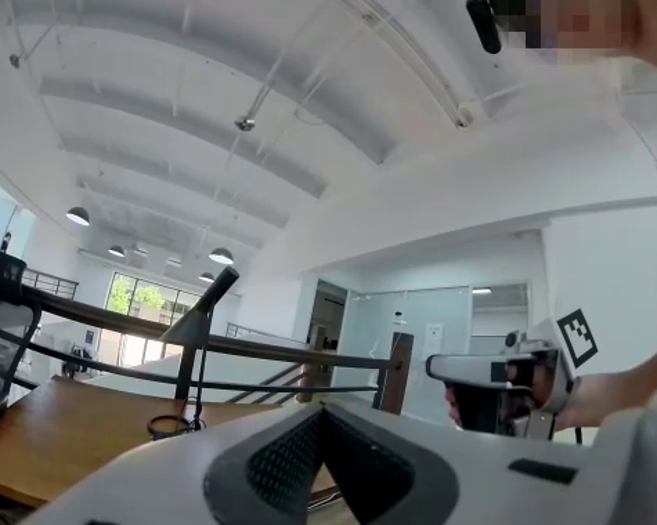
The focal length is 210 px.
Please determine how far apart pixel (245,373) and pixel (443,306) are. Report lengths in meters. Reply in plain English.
Taking depth into account, pixel (245,373) and pixel (443,306) are 3.37 m apart.
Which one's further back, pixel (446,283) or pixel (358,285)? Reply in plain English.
Comparing pixel (446,283) with pixel (358,285), the object at greater depth is pixel (358,285).
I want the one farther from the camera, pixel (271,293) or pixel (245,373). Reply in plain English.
In this photo, of pixel (271,293) and pixel (245,373), the more distant one is pixel (271,293).
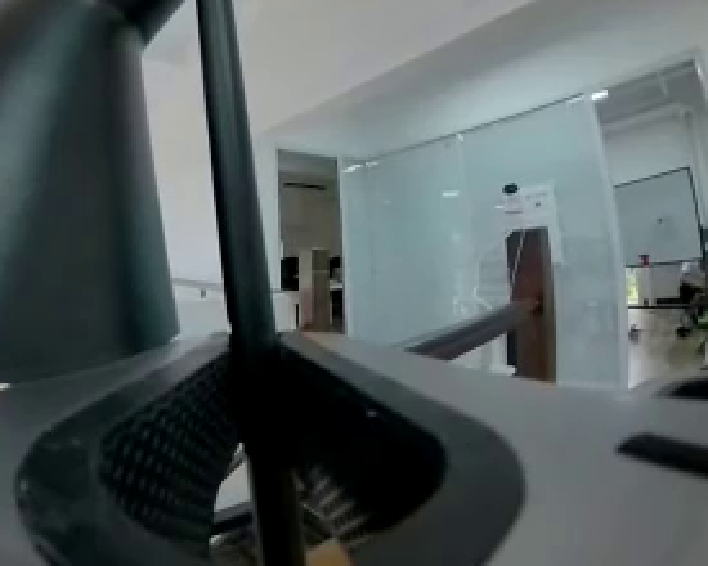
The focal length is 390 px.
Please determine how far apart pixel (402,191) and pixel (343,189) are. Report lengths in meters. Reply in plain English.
Taking depth into account, pixel (402,191) and pixel (343,189) are 0.73 m apart.
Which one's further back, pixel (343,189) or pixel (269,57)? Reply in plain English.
Comparing pixel (343,189) with pixel (269,57), the object at greater depth is pixel (343,189).
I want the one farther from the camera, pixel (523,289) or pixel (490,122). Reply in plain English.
In this photo, of pixel (523,289) and pixel (490,122), the more distant one is pixel (490,122).
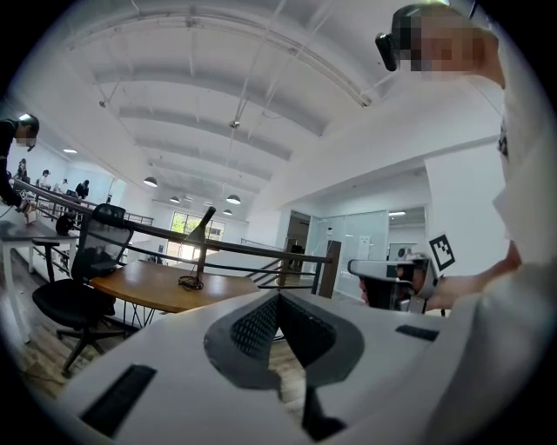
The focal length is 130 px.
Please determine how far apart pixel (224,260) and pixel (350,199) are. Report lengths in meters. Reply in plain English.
Taking depth into account, pixel (224,260) and pixel (350,199) are 3.51 m apart.
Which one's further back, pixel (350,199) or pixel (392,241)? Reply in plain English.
Comparing pixel (350,199) with pixel (392,241), the object at greater depth is pixel (392,241).
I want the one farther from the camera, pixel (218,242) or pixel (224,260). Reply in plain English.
In this photo, of pixel (218,242) and pixel (224,260), the more distant one is pixel (224,260).
